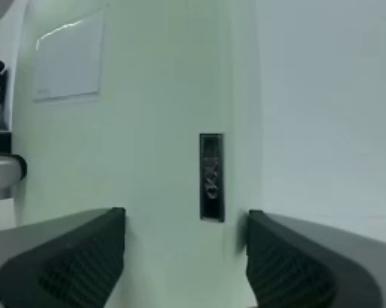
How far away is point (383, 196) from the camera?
0.324 m

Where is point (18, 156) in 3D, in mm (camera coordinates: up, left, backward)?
(-8, 126, -143)

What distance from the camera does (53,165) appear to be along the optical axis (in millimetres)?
134

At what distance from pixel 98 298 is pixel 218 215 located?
0.059 meters

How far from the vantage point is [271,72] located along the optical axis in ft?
1.275

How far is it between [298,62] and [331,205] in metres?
0.260

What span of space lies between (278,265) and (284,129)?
356mm

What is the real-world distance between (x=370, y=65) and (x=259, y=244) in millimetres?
378

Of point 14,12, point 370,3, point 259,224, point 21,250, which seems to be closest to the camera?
point 21,250

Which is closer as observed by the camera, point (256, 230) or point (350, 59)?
point (256, 230)

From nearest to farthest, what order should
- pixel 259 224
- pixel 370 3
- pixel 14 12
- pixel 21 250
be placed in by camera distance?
1. pixel 21 250
2. pixel 259 224
3. pixel 370 3
4. pixel 14 12

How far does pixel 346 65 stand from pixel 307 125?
123mm

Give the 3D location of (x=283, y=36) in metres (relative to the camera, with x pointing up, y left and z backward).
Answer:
(0.209, -0.169, -0.362)

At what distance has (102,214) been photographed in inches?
3.89

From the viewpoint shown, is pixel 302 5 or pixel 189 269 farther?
pixel 302 5

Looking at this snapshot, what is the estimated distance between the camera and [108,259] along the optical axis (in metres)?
0.092

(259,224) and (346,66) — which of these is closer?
(259,224)

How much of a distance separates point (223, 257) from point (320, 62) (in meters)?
0.376

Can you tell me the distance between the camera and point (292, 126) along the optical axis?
1.271 ft

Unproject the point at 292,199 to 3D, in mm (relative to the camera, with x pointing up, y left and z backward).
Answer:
(-88, -182, -410)

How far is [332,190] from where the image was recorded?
369 millimetres

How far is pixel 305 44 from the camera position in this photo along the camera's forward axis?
34.5 cm

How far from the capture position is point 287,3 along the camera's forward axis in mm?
343
